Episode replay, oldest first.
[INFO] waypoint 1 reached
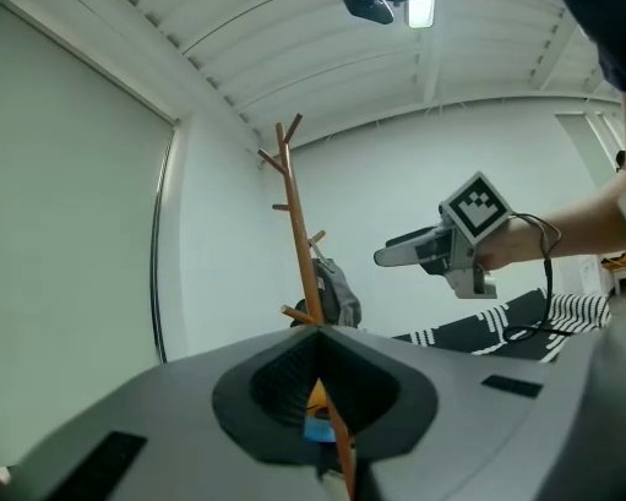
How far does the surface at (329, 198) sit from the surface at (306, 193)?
0.8 ft
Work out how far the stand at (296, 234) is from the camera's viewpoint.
1.4 ft
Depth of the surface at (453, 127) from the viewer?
4.7 ft
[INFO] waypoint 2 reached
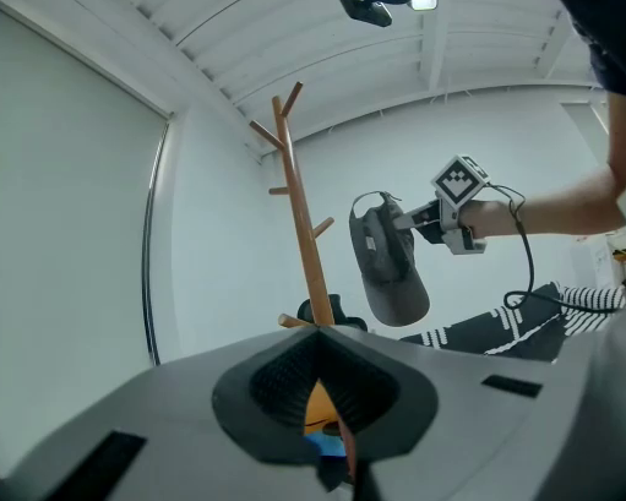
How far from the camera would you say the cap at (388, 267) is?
1.3 ft
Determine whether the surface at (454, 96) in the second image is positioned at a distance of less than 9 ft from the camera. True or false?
True
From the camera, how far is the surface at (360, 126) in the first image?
5.8 ft
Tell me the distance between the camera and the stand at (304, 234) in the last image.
1.1 ft
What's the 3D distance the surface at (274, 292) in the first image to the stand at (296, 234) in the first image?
4.5 ft
